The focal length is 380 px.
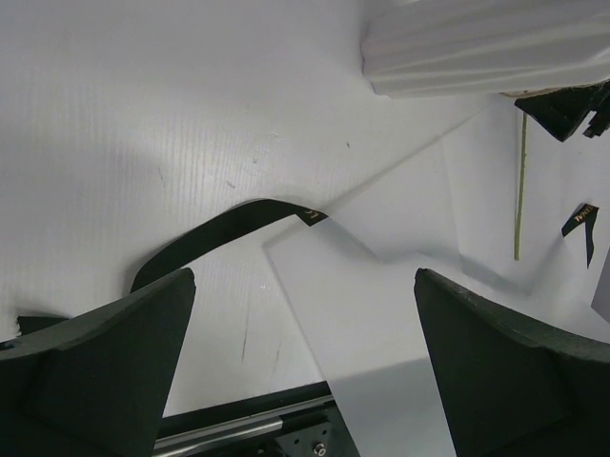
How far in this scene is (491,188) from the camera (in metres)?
0.53

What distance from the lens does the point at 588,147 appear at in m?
0.66

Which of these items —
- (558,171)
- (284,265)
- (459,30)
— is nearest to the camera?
(459,30)

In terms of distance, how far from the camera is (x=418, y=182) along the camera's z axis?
0.44 meters

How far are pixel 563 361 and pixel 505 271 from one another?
61.1 cm

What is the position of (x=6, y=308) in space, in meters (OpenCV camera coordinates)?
(-0.203, 0.050, 0.248)

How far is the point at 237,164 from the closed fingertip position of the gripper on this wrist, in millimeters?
190

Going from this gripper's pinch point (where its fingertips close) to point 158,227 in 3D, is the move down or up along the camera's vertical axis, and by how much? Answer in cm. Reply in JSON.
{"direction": "up", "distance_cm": 2.3}

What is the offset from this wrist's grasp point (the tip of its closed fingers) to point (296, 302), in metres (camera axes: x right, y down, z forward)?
(-0.010, 0.052, 0.234)

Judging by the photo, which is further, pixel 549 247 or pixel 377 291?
pixel 549 247

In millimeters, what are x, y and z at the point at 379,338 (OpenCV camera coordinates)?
(90, 131, 470)

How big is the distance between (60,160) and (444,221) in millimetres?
417

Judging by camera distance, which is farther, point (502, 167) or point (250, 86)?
point (502, 167)

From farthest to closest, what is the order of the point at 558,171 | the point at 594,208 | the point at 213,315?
1. the point at 594,208
2. the point at 558,171
3. the point at 213,315

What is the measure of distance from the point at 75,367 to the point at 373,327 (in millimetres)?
414

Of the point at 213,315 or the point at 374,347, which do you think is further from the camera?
the point at 374,347

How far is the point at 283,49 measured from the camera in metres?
0.31

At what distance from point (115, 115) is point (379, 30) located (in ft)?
0.77

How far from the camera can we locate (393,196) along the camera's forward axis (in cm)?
42.1

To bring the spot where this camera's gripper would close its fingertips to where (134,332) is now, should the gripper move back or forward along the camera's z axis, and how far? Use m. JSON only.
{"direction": "back", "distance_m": 0.051}

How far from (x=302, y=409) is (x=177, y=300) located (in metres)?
0.35

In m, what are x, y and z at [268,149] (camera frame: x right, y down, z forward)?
(-0.035, -0.074, 0.326)

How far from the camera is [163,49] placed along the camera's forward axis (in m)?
0.26

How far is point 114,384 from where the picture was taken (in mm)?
89

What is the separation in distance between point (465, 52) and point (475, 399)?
0.836 ft

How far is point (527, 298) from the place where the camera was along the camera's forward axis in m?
0.67

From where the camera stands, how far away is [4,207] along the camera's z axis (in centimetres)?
23.5
